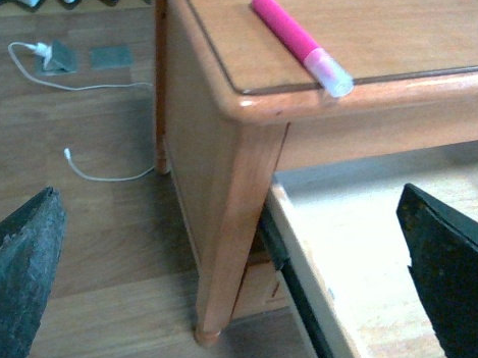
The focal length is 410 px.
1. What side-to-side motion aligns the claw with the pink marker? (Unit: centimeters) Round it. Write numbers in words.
right by seven centimetres
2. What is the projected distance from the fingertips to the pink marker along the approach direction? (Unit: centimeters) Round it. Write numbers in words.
twenty-one centimetres
